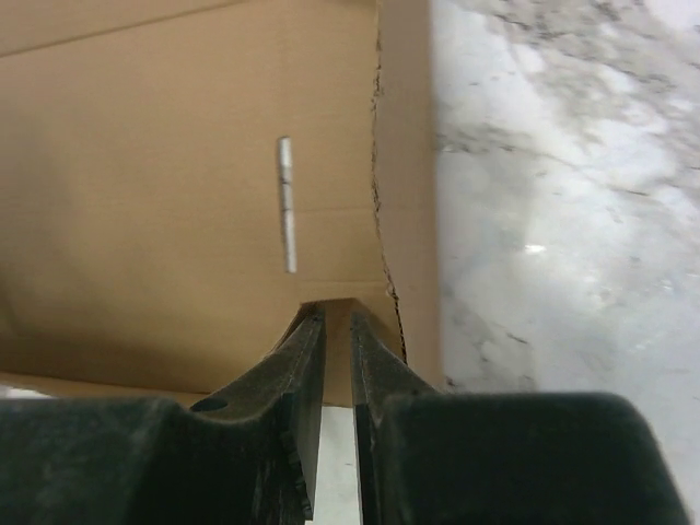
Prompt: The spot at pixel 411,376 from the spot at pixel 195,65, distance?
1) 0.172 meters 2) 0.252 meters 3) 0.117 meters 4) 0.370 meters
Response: 1

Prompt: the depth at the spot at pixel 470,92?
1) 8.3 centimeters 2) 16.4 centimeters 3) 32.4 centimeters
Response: 2

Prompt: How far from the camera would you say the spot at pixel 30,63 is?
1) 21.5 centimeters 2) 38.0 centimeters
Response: 1

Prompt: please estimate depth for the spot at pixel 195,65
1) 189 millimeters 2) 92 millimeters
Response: 1

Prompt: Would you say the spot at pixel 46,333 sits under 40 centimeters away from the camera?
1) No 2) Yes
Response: 2

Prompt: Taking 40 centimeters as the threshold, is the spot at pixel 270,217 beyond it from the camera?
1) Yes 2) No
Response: 2

